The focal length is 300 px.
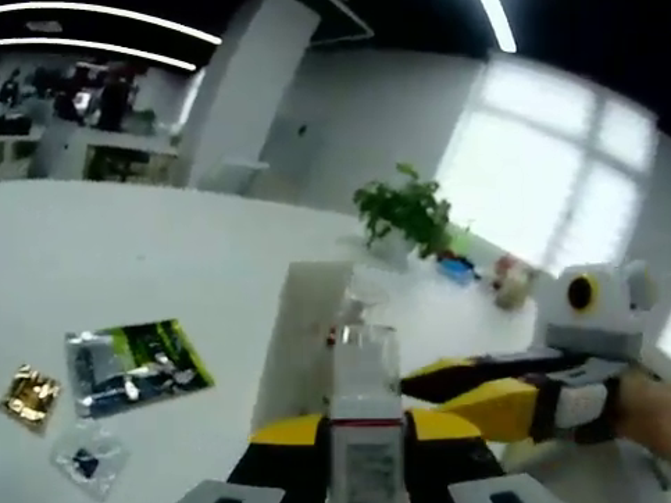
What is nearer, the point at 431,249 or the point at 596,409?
the point at 596,409

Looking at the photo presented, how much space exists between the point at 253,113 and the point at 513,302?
9.309 feet

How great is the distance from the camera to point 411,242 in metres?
1.049

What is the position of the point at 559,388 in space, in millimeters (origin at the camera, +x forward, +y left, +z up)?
(97, -104, -62)

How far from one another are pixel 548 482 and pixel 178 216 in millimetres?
914

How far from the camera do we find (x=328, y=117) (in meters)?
3.149

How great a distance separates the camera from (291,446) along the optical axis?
78mm

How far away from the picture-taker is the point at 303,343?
0.187 m

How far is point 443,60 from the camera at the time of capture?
237.4cm

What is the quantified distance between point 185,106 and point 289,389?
520.3cm

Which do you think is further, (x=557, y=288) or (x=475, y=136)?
(x=475, y=136)

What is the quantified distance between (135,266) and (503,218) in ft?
7.874

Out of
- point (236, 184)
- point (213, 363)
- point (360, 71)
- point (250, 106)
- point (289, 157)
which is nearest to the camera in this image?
point (213, 363)

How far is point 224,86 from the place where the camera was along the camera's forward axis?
2350 millimetres

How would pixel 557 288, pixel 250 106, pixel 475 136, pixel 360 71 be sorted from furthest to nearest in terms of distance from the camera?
pixel 360 71
pixel 250 106
pixel 475 136
pixel 557 288

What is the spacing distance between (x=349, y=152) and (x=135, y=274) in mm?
2836

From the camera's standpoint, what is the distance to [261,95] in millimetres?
2689

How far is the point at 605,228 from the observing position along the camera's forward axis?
156.3cm

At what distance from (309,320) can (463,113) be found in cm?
272.8

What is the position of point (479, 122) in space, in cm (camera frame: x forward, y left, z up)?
(219.7, -122.7, 116.1)

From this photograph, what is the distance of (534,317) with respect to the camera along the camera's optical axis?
3.684ft

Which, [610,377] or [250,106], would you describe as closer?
[610,377]

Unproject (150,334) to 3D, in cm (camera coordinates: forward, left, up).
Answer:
(29.7, 22.7, -9.3)
